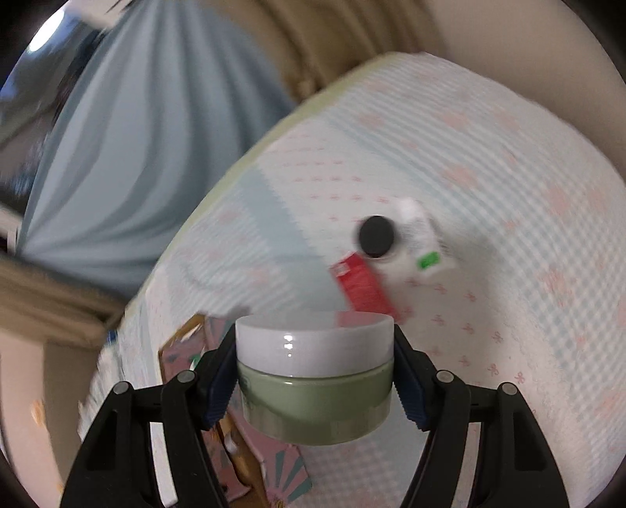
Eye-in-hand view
At which pixel can you see a blue curtain, and how far away, in inches? Answer: (x=137, y=137), 21 in
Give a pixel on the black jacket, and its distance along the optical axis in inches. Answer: No black jacket in this image.
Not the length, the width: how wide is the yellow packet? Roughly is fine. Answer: No yellow packet in view.
Point to the black round cap. Answer: (x=376, y=237)
What's the camera depth reading for the red box? Roughly is fine. Answer: 11 in.
